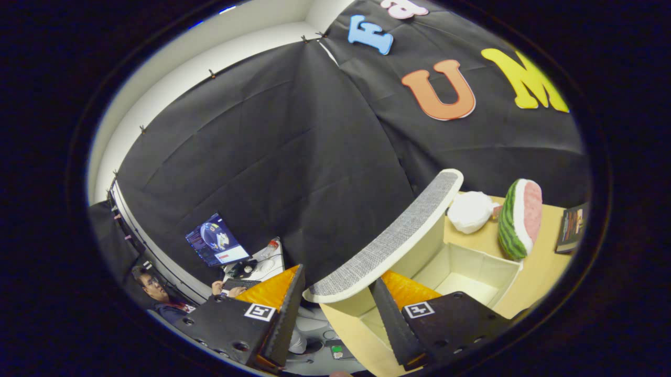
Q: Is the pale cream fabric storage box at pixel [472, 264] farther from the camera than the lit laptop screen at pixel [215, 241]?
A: No.
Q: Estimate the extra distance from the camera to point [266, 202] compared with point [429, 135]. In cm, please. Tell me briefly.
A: 19.0 centimetres.
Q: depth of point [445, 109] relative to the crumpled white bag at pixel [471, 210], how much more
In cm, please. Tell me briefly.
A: 14.2 centimetres.
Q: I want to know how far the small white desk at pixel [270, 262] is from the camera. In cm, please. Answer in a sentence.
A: The small white desk at pixel [270, 262] sits about 85.1 centimetres away.
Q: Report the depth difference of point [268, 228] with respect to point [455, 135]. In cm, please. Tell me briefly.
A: Approximately 35.7 centimetres.
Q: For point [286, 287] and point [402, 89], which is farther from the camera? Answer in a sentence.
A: Point [402, 89] is further.
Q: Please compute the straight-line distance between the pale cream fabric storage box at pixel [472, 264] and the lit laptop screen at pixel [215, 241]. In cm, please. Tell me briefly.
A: Roughly 114.2 centimetres.
